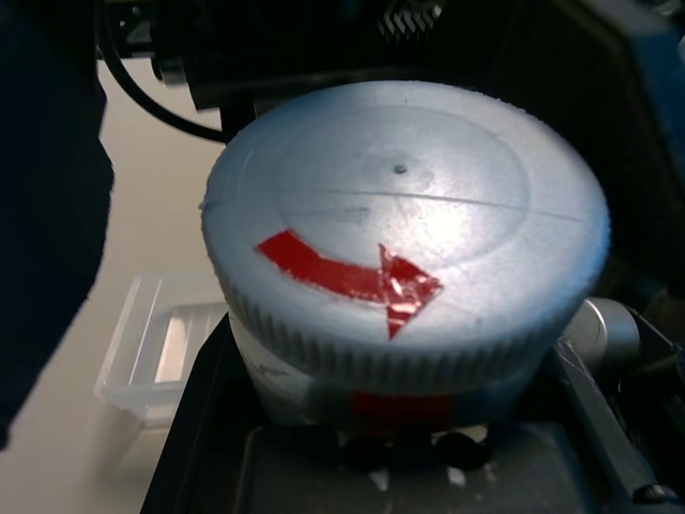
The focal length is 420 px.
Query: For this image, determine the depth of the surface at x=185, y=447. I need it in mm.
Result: 69 millimetres.
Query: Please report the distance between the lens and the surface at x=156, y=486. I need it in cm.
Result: 6.5 centimetres.
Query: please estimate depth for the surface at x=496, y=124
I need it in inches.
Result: 2.8 inches.
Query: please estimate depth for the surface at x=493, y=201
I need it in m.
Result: 0.061 metres.
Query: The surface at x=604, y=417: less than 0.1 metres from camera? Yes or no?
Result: Yes.
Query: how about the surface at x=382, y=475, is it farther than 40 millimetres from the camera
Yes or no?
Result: Yes.
